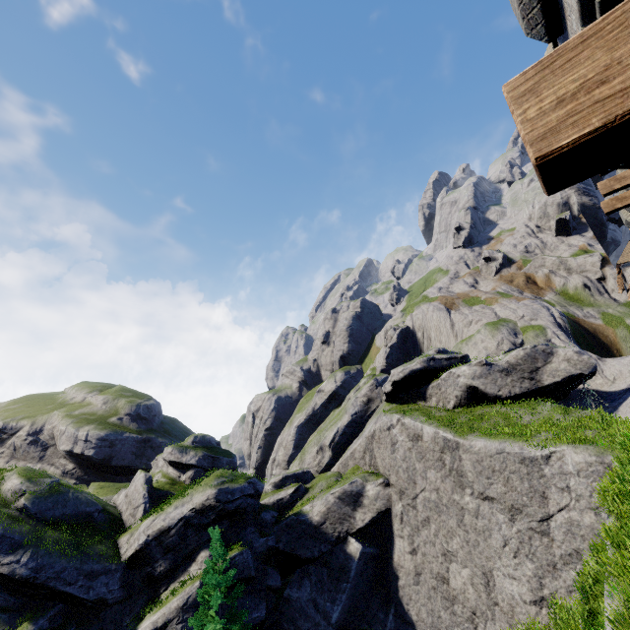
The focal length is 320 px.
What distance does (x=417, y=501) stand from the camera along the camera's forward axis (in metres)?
27.0

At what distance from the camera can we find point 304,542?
29.2m

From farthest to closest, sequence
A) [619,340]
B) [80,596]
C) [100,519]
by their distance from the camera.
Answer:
[619,340] > [100,519] > [80,596]

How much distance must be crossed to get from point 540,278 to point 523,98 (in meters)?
73.5

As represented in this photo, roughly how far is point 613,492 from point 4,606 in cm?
3966

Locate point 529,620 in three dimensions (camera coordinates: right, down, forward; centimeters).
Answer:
(1215, 1734, 1788)

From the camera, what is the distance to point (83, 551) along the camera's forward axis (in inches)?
992

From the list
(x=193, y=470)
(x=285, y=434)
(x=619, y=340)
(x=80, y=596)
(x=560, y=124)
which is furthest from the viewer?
(x=285, y=434)

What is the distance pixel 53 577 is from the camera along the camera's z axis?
76.4ft

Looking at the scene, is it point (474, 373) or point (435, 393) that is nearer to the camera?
point (474, 373)

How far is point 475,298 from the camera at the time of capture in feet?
194

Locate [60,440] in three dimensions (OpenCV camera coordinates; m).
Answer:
(-38.90, 19.19, 48.16)

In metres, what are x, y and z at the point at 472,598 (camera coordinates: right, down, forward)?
(10.97, 19.85, 22.02)

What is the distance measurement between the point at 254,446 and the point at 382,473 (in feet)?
138

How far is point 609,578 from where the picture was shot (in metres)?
8.30

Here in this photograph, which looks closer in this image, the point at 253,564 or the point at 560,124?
the point at 560,124

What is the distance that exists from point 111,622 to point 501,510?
31.7 m

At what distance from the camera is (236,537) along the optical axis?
26234 millimetres

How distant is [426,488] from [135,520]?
26.6 m

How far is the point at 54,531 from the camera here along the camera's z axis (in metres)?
25.6

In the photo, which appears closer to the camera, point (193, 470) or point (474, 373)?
point (474, 373)

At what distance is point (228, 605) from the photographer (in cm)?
2430

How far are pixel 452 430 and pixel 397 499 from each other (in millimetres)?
9289
